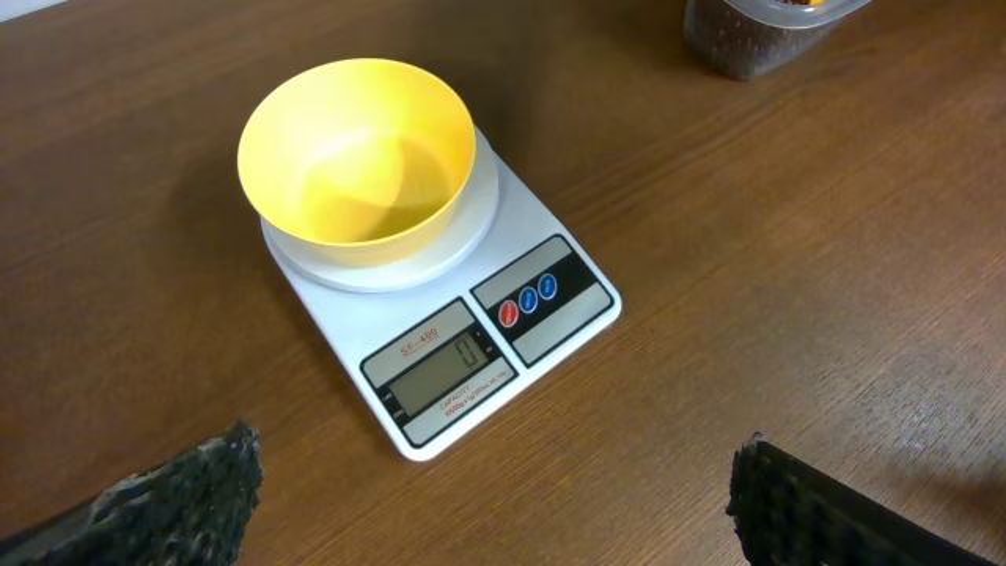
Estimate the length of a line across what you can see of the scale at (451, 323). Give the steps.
Physical size ≈ 15.0 cm
Edges: (333, 348), (543, 206)
Apparent size = √((543 − 333)² + (348 − 206)²) = 254 px
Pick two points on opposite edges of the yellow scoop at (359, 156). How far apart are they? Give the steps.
Physical size ≈ 11.6 cm
Edges: (253, 112), (457, 197)
Apparent size = √((457 − 253)² + (197 − 112)²) = 221 px
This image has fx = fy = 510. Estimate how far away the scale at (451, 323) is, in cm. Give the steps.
Distance from the camera = focal length × physical size / apparent size = 510 × 15.0 / 254 = 30.1 cm
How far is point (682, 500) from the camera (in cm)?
27.3
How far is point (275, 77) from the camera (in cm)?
39.3
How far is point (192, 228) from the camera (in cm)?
33.1
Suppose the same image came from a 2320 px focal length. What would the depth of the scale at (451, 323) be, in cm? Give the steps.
Distance from the camera = focal length × physical size / apparent size = 2320 × 15.0 / 254 = 137.0 cm
